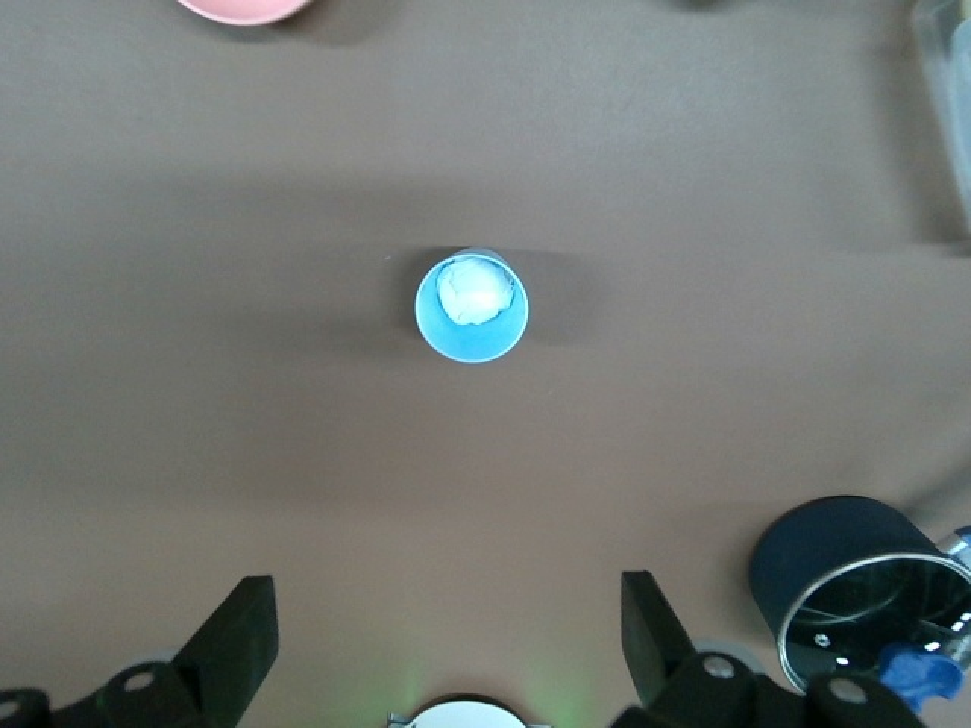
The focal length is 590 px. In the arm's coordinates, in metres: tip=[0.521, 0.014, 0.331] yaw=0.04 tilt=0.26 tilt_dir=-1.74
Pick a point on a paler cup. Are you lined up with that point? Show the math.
Paler cup: pixel (472, 305)
Going straight down, the gripper lands at: (492, 298)
Offset right in the picture ≈ -0.015 m
Offset up in the picture ≈ -0.005 m
Picture right, in the arm's axes = (cos(yaw), sin(yaw)) = (cos(0.04), sin(0.04)) = (0.999, 0.040)
Picture up, in the arm's axes = (-sin(yaw), cos(yaw)) = (-0.040, 0.999)
Move = offset right · picture right + offset up · picture up = -0.015 · (0.999, 0.040) + (-0.005) · (-0.040, 0.999) = (-0.015, -0.006) m
New position = tip + move = (0.521, 0.014) + (-0.015, -0.006) = (0.506, 0.008) m
Length of the move = √((-0.015)² + (-0.006)²) = 0.016 m
Lined up (within 0.02 m)? 0.016 < 0.02, so yes
